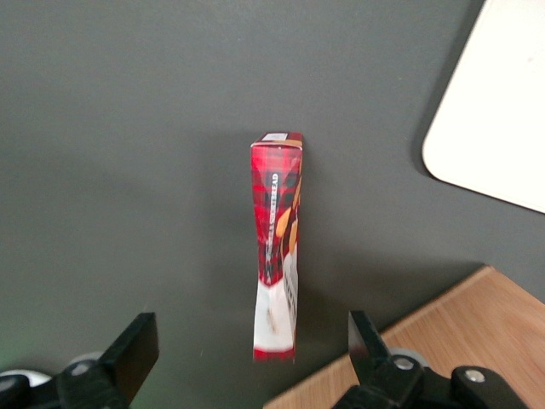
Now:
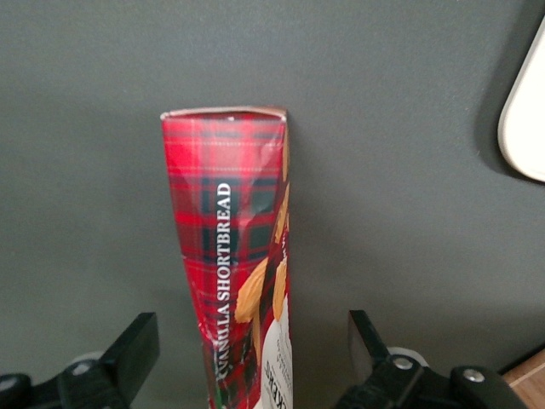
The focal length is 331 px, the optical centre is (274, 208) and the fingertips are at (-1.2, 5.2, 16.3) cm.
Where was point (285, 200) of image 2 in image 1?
[299, 184]
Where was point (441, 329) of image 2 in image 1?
[393, 272]
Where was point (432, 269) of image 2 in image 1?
[385, 232]
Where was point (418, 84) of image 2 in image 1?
[377, 124]
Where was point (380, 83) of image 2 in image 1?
[355, 122]
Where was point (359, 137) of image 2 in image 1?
[343, 151]
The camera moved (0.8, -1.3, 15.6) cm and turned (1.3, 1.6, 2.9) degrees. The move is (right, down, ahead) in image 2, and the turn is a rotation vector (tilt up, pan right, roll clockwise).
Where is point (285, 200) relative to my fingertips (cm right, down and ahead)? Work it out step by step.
Match in image 1: (299, 184)
Lens distortion: small
Without the rotation = (299, 184) rotated by (-1.3, -1.6, -2.9) degrees = (289, 191)
Parallax in y = 191 - 200 = -9 px, too small to triangulate
Depth ≈ 15.3 cm
Right of the camera = (x - centre x) · depth / focal length = (285 - 274) · 15.3 / 331 = 0.5 cm
Down from the camera = (y - centre y) · depth / focal length = (200 - 208) · 15.3 / 331 = -0.4 cm
Offset = (right, down, depth) - fingertips = (0.5, -0.4, 15.3) - (-1.2, 5.2, 16.3) = (1.7, -5.6, -1.0) cm
Between the fingers? no
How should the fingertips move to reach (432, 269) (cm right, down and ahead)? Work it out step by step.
Match in image 1: (385, 232)
Lens distortion: small
Without the rotation = (385, 232) rotated by (-1.3, -1.6, -2.9) degrees = (376, 234)
Parallax in x = 376 - 432 = -56 px
Pixels from centre = 376 - 274 = 102 px
Depth = (focal length · move right - pixels from centre · move ahead) / parallax = (331 · 0.8 - 102 · 15.6) / (-56) = (264.8 - 1591.2) / (-56) = -1326.4 / (-56) = 23.7 cm
Right of the camera = (x - centre x) · depth / focal length = (432 - 274) · 23.7 / 331 = 11.3 cm
Down from the camera = (y - centre y) · depth / focal length = (269 - 208) · 23.7 / 331 = 4.4 cm
Offset = (right, down, depth) - fingertips = (11.3, 4.4, 23.7) - (-1.2, 5.2, 16.3) = (12.5, -0.8, 7.4) cm
Between the fingers? no
